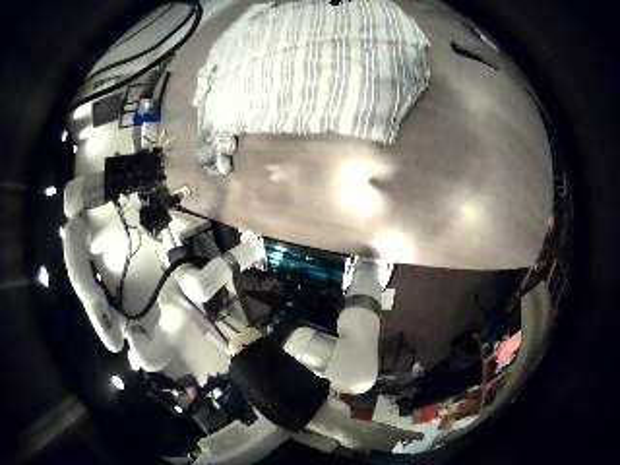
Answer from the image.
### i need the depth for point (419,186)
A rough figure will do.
219 mm

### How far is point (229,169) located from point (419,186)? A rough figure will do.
473 mm

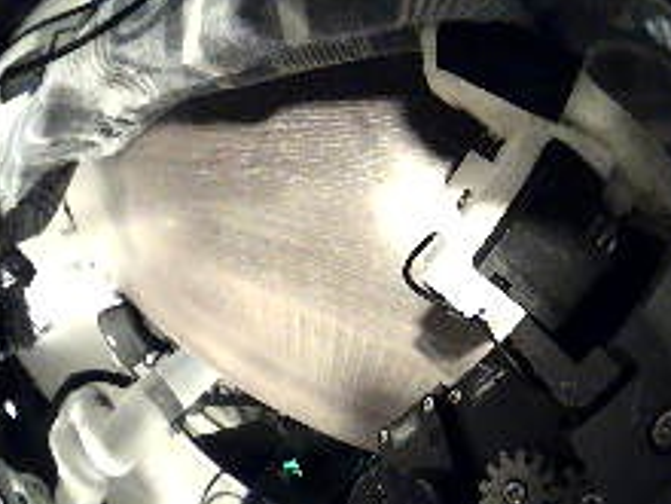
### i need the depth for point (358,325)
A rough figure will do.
115 mm

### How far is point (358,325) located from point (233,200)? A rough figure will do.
99 mm

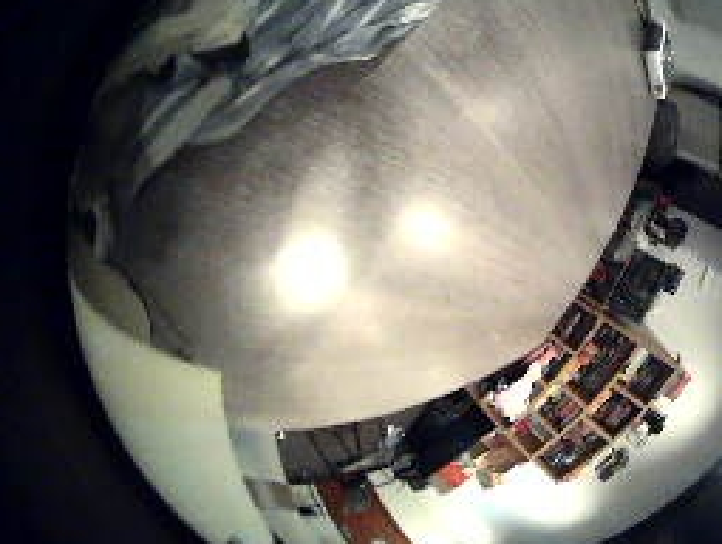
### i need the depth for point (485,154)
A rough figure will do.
101 mm

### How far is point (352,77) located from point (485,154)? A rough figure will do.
88 mm

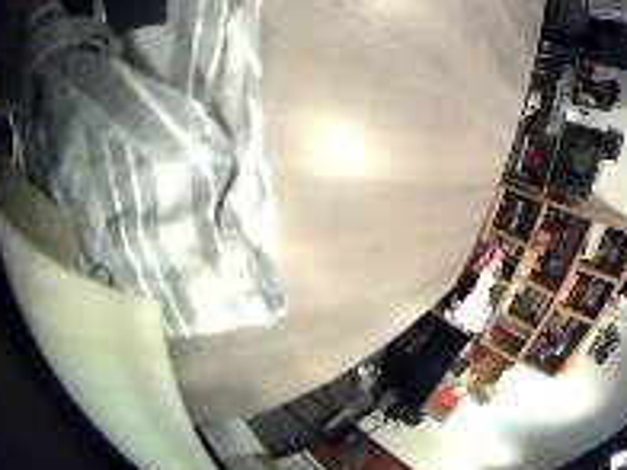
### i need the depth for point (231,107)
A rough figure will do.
126 mm

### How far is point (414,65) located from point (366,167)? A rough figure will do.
105 mm

